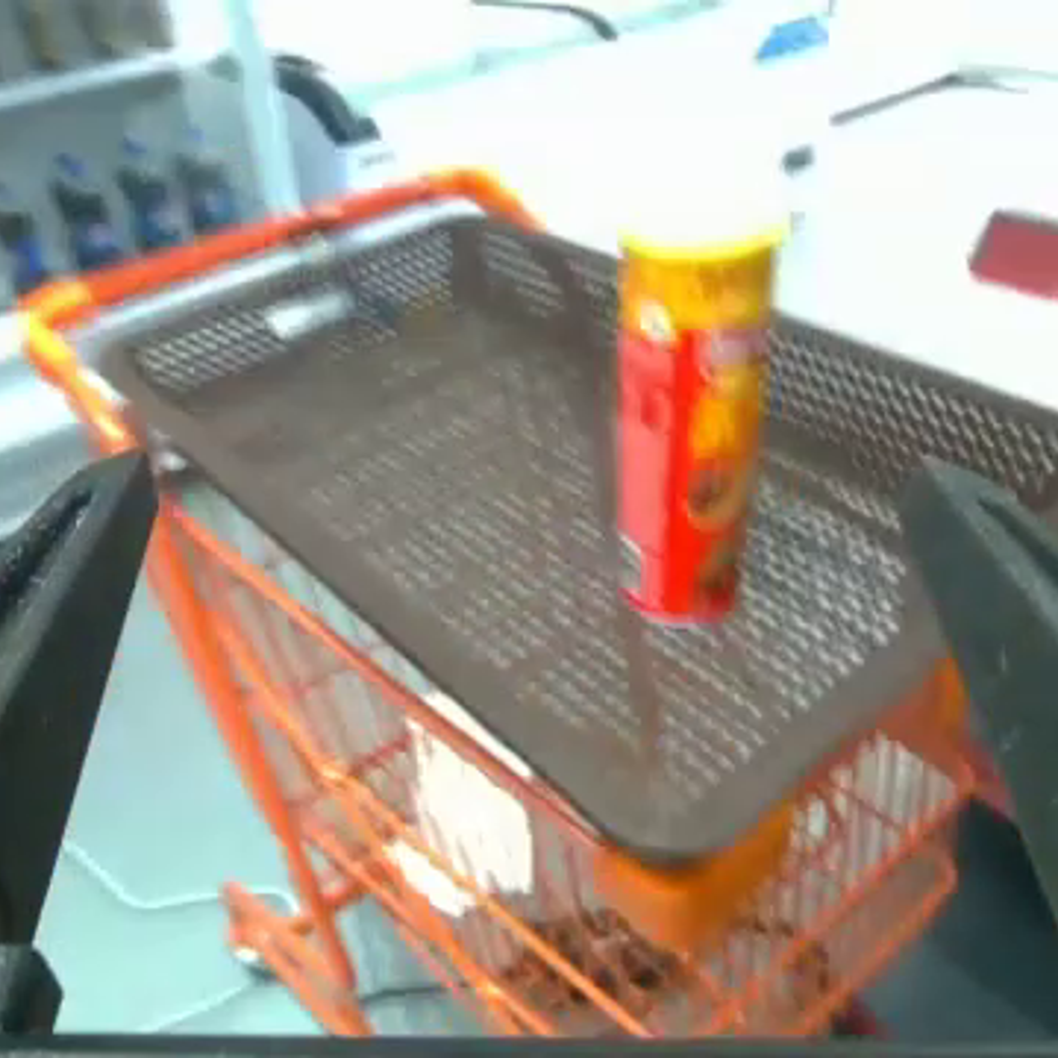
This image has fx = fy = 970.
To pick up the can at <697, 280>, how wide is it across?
roughly 6.6 cm
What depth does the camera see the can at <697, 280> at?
roughly 38.9 cm
